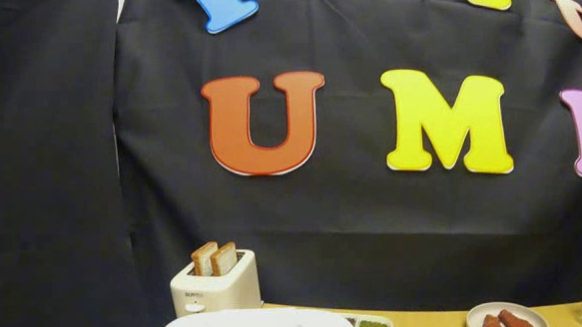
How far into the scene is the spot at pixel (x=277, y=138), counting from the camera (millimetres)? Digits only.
835

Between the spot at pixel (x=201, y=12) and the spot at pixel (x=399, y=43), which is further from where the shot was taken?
spot at pixel (x=201, y=12)

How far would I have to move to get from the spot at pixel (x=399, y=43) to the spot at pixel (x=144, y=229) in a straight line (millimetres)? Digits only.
957

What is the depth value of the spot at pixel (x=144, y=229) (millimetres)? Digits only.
876

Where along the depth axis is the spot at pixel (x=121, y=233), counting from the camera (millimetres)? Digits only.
836

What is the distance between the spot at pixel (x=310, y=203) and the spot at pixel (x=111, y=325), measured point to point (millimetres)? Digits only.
715

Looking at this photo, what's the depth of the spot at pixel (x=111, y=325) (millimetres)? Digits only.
711

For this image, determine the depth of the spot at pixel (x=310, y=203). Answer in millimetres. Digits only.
799

